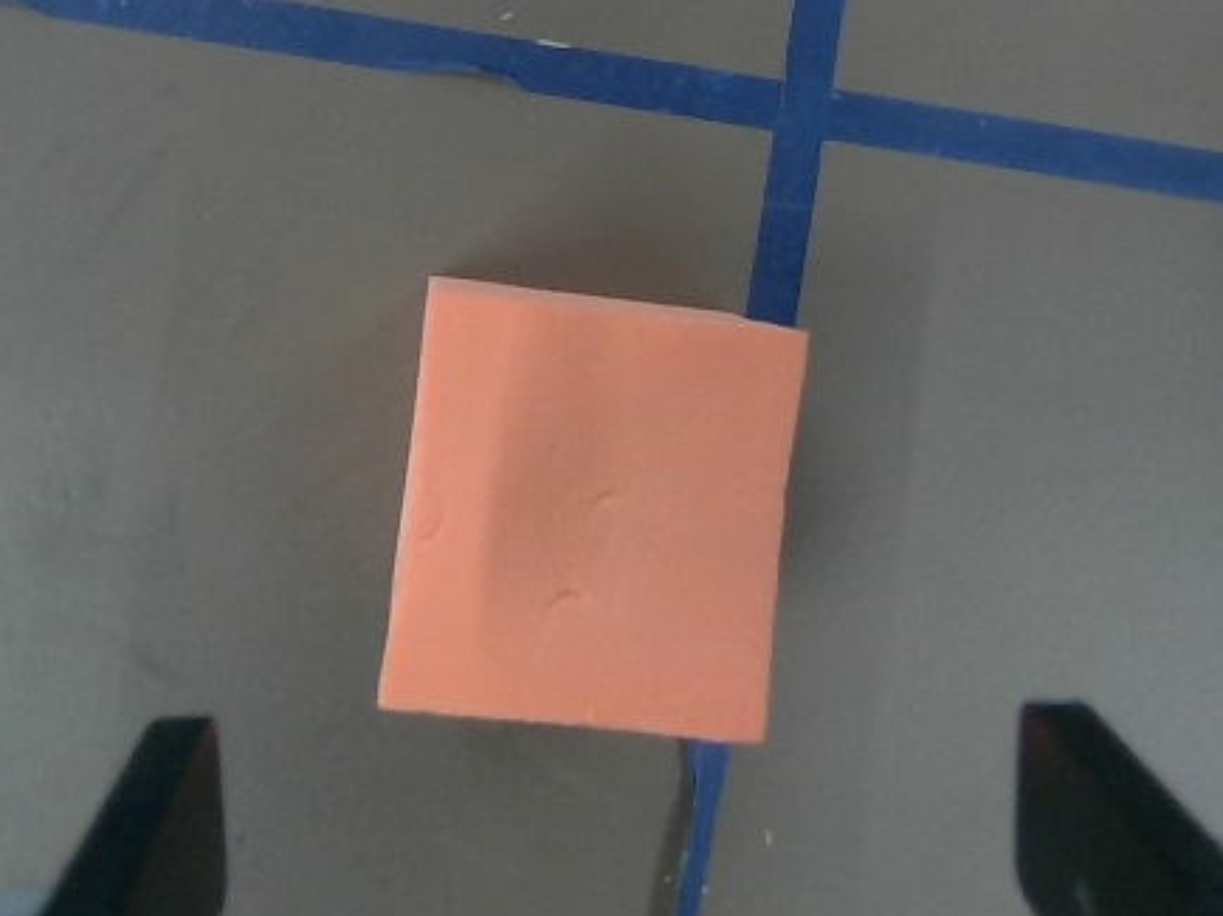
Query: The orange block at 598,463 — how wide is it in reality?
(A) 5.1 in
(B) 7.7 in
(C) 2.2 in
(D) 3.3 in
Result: C
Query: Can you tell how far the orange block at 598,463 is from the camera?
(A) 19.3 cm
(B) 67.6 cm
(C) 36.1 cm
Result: A
